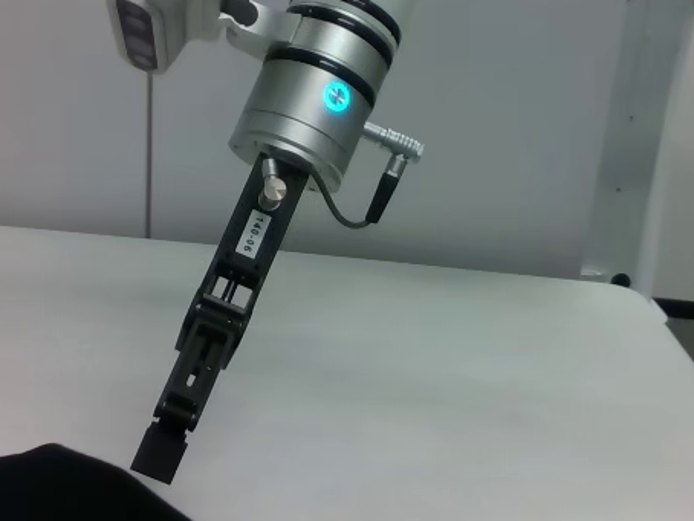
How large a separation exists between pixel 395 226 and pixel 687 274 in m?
1.784

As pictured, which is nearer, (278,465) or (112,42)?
(278,465)

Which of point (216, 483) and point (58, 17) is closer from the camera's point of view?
point (216, 483)

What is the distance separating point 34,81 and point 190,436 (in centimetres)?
40.7

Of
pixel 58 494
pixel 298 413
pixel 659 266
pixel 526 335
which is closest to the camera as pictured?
pixel 58 494

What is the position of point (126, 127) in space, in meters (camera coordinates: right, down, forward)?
(-0.187, -0.113, 0.781)

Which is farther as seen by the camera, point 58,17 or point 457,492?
point 58,17

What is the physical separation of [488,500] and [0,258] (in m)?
0.441

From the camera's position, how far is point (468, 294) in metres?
0.735

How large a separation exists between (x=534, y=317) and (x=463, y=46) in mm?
227

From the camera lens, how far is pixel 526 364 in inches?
24.29

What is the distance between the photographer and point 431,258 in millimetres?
821

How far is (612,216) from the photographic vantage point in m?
2.020

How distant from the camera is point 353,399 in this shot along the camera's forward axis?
0.549 metres

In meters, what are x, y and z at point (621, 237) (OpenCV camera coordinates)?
(0.589, -0.050, 2.037)

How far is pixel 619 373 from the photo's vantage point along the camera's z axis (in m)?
0.615

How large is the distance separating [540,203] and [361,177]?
0.155 meters

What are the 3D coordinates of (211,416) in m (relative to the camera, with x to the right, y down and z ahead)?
(-0.075, 0.086, 0.514)

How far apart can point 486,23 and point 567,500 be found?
0.417m

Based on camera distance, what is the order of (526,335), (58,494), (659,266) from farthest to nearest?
(659,266) > (526,335) > (58,494)

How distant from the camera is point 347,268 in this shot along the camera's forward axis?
768 mm

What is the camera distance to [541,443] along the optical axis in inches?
20.39

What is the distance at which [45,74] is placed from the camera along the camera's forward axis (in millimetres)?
765
